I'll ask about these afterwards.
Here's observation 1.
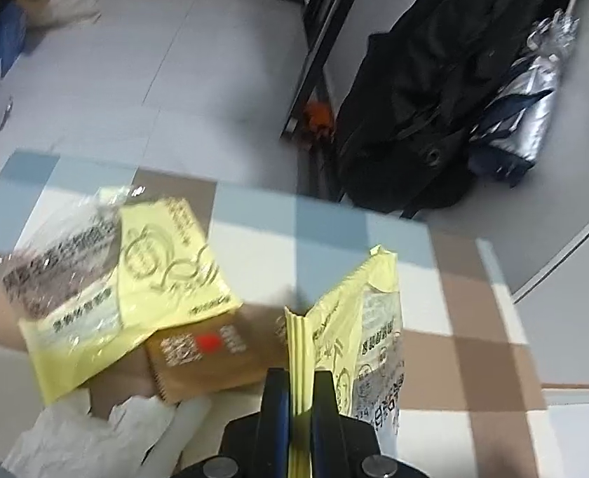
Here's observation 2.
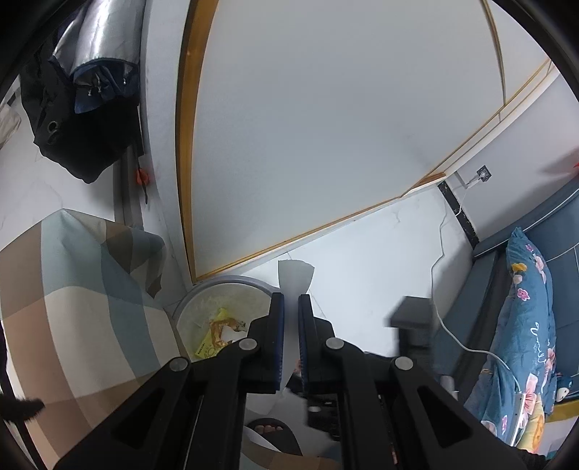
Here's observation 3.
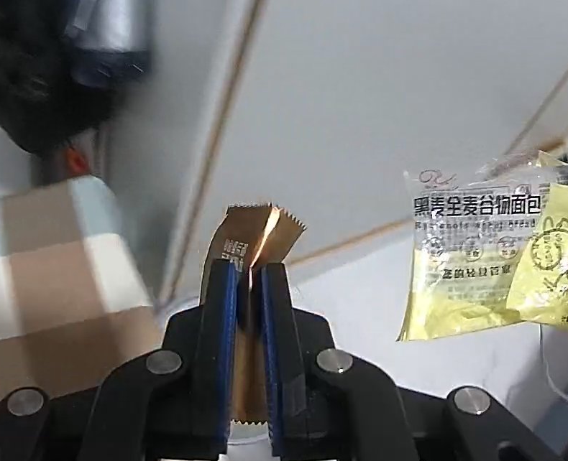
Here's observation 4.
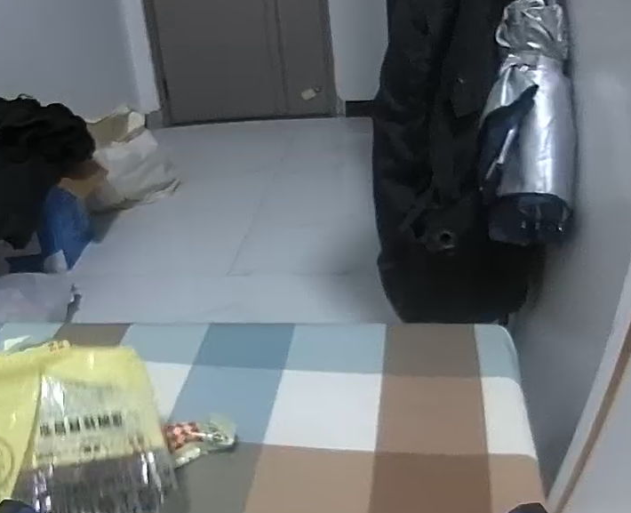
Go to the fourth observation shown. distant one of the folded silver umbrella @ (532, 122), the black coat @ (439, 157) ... The black coat
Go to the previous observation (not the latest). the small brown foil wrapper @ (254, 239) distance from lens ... 5.0 in
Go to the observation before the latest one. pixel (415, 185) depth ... 8.9 in
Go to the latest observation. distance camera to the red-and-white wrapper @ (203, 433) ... 11.1 in
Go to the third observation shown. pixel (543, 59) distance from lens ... 23.2 in
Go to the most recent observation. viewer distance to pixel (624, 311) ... 13.1 in
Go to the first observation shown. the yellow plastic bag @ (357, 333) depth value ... 5.7 in
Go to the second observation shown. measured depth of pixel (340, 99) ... 6.2 in
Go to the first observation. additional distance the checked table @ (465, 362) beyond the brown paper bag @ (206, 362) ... 3.0 in
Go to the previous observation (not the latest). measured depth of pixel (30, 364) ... 9.5 in
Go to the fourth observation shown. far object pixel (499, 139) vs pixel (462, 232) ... Pixel (462, 232)
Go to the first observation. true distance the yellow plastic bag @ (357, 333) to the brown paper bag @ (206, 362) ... 4.2 in
